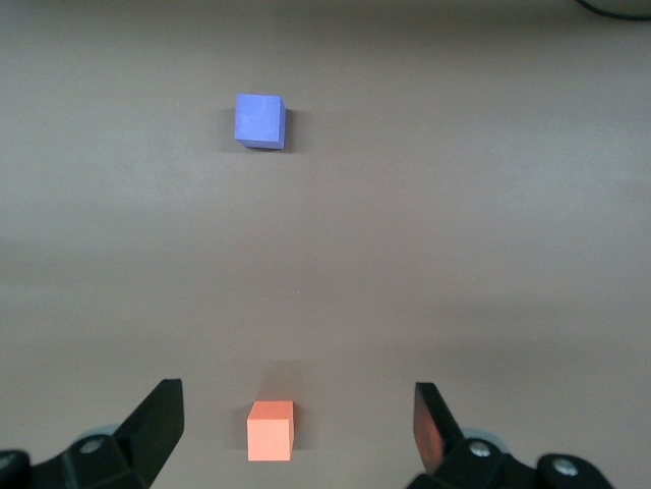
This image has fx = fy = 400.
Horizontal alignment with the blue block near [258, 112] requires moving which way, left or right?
left
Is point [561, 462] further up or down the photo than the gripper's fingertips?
down
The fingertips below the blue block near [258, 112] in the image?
yes
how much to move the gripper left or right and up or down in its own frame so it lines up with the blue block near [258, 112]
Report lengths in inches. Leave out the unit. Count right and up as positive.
-3.1, 7.7
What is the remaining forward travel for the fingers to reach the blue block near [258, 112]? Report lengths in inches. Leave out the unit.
15.3
